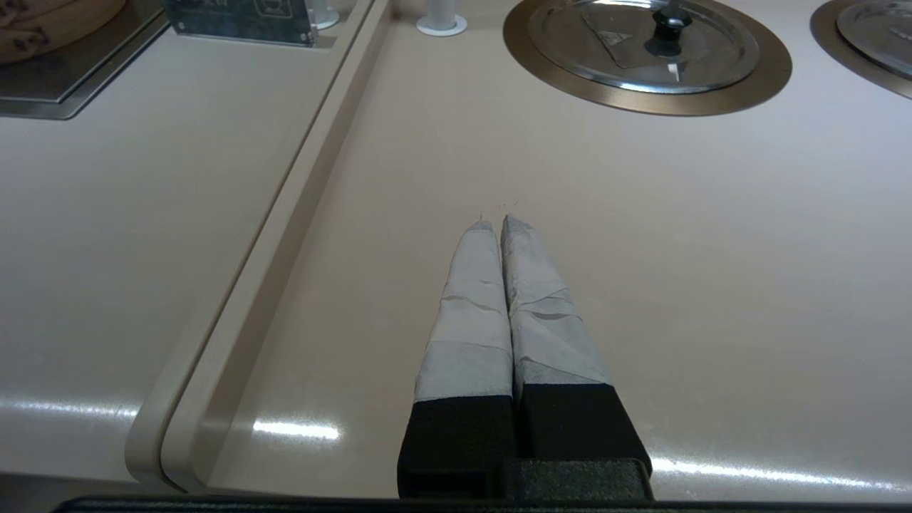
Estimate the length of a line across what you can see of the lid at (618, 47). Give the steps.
True span ≈ 23.1 cm
Endpoints: (536, 47), (758, 47)
Span in the image = 758 - 536 = 222 px
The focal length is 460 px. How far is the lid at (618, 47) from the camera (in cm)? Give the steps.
Depth = focal length × true span / span in the image = 460 × 23.1 / 222 = 47.9 cm
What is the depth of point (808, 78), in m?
0.45
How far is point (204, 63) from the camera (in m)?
0.44
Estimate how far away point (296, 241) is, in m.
0.29
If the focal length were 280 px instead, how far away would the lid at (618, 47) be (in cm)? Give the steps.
Depth = focal length × true span / span in the image = 280 × 23.1 / 222 = 29.1 cm
